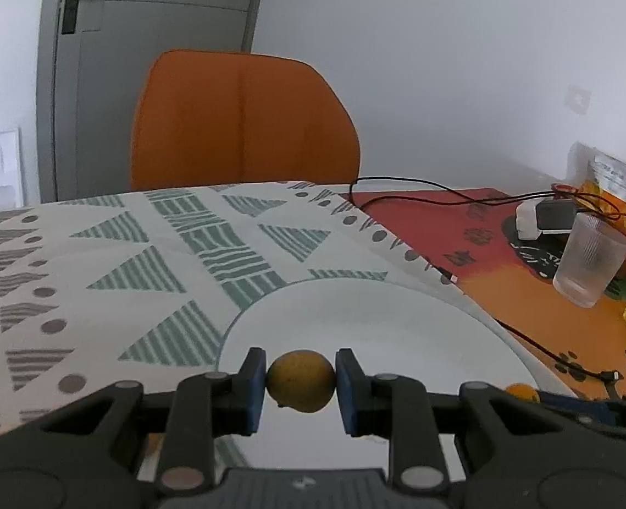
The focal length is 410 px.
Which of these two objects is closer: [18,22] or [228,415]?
[228,415]

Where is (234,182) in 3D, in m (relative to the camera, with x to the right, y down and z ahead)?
(-0.153, -0.140, 0.782)

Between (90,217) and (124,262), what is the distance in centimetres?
10.0

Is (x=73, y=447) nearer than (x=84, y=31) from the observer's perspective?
Yes

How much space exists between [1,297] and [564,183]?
922 mm

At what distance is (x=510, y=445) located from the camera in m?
0.06

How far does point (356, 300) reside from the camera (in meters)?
0.30

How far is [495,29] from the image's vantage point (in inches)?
30.51

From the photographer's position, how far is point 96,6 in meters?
1.15

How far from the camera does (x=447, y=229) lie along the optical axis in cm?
56.2

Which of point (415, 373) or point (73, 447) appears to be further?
point (415, 373)

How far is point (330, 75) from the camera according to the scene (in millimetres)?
1263

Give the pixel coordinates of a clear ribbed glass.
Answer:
(590, 258)

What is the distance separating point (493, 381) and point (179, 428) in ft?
0.82

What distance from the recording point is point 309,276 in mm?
370

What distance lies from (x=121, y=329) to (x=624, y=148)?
85.4cm

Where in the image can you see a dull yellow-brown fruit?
(300, 382)

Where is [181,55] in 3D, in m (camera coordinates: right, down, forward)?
(-0.238, -0.363, 0.656)

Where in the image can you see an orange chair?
(244,119)

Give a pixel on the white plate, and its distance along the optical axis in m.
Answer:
[378,328], 0.298 m

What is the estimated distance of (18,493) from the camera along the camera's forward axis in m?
0.04
